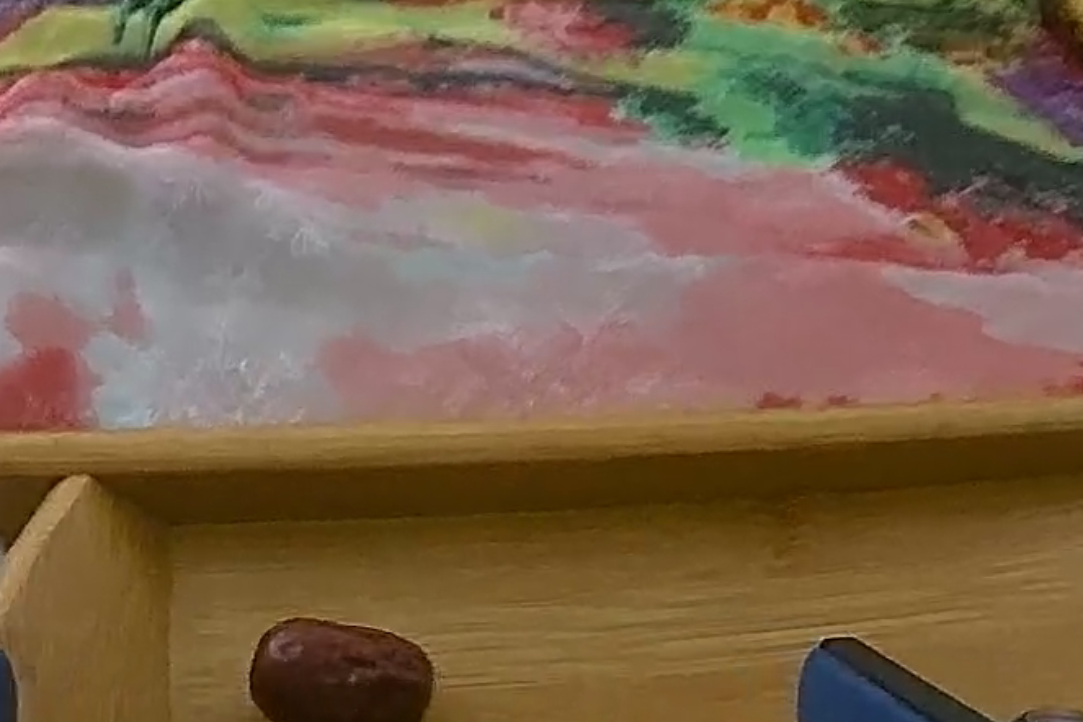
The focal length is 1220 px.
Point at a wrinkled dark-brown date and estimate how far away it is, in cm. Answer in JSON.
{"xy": [353, 690], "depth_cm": 19.7}
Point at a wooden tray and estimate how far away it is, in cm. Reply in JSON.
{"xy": [616, 593], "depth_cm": 23.3}
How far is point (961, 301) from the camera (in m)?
0.325
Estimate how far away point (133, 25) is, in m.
0.387
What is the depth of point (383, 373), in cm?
28.6
